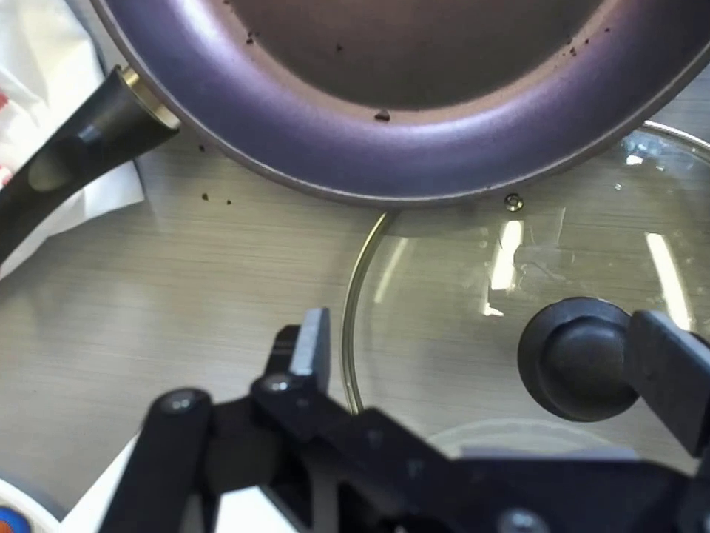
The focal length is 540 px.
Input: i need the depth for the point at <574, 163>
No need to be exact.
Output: Roughly 239 millimetres.
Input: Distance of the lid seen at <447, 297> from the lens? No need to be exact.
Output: Roughly 330 millimetres.
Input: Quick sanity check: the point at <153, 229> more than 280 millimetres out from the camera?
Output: Yes.
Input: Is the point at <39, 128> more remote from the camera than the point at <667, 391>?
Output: Yes.
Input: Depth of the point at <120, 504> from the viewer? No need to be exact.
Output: Roughly 84 millimetres.
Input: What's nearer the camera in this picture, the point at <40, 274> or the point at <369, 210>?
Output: The point at <369, 210>.
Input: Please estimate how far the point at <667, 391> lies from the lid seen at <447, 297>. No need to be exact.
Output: Roughly 195 millimetres.
